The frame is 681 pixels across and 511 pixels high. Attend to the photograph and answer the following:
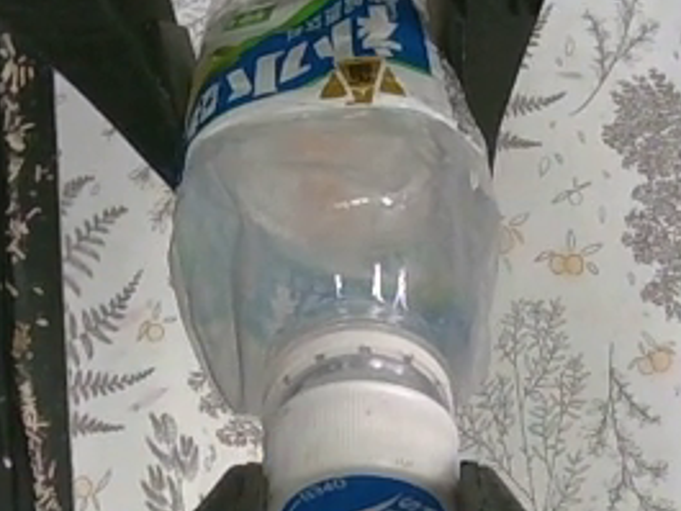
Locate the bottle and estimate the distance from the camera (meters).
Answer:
[327, 219], 0.170 meters

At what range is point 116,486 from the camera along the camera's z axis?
43.0cm

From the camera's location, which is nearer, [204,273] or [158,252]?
[204,273]

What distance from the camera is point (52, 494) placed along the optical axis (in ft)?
1.421

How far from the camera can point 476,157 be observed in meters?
0.186

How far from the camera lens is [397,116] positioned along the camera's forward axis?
0.181 meters

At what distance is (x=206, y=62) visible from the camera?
219 mm

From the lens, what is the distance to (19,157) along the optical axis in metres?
0.456

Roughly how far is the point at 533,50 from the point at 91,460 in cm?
27.6

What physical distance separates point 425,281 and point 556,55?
13.56 inches

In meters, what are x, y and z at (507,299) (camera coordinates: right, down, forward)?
(0.077, 0.020, 0.463)

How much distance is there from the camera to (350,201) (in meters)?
0.171

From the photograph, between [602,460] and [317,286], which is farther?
[602,460]

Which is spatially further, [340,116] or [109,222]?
[109,222]

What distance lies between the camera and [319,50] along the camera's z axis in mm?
198

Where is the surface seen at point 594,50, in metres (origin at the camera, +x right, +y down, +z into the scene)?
(0.122, -0.097, 0.489)

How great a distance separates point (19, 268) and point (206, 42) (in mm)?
249

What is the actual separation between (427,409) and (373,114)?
0.058m
